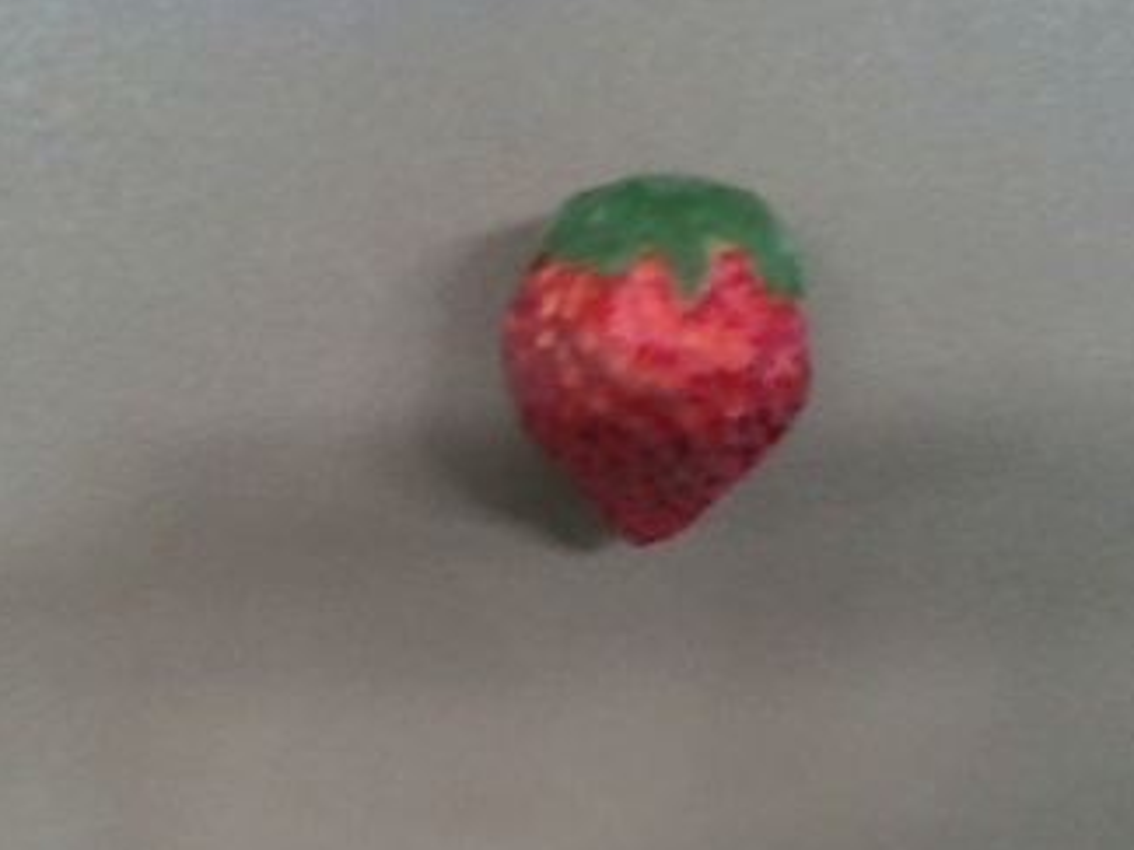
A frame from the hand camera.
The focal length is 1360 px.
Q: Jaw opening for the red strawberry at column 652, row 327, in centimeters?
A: My estimate is 3.1 centimeters.
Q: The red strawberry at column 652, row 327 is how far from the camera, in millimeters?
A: It's roughly 127 millimeters from the lens.
